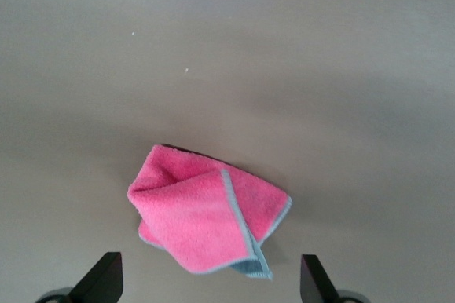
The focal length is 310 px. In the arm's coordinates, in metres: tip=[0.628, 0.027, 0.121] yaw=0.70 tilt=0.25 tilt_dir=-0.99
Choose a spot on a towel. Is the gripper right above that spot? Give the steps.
Towel: pixel (207, 211)
Going straight down, the gripper lands at: (222, 194)
Error right in the picture ≈ -0.013 m
Error up in the picture ≈ -0.020 m
Picture right, in the arm's axes = (cos(yaw), sin(yaw)) = (cos(0.70), sin(0.70)) = (0.765, 0.644)
Picture up, in the arm's axes = (-sin(yaw), cos(yaw)) = (-0.644, 0.765)
Move = error right × picture right + error up × picture up = -0.013 × (0.765, 0.644) + (-0.020) × (-0.644, 0.765) = (0.003, -0.024) m
Target = tip + move = (0.628, 0.027) + (0.003, -0.024) = (0.631, 0.003) m
Length of the move = √(0.003² + (-0.024)²) = 0.024 m
Lined up (within 0.02 m)? 0.024 ≥ 0.02, so no
